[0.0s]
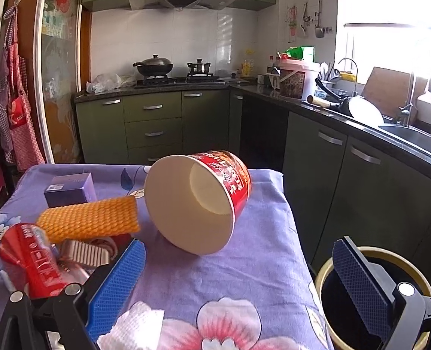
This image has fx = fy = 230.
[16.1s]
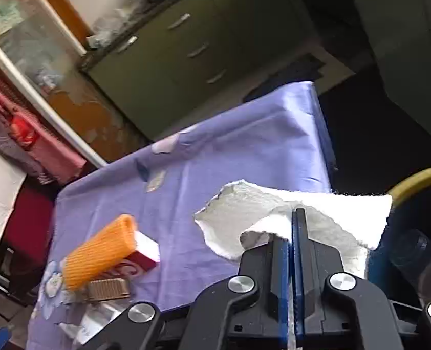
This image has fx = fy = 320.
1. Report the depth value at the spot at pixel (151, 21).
~166.2cm
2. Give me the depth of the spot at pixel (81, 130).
~153.2cm
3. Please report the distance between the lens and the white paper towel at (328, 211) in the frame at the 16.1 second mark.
~11.9cm
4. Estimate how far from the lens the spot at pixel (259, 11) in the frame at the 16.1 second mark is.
~167.7cm
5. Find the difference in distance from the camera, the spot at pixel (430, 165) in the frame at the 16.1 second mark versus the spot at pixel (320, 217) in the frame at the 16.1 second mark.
~79.3cm
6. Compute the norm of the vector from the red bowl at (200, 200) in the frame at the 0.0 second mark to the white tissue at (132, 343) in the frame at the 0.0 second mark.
~24.5cm
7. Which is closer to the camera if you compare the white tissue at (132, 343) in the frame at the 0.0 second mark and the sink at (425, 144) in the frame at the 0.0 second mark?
The white tissue
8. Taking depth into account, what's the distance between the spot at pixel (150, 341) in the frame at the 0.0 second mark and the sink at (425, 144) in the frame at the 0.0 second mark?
~111.7cm
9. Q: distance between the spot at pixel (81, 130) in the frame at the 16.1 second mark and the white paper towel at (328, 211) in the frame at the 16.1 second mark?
~161.5cm
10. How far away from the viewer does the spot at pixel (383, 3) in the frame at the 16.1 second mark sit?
~70.2cm
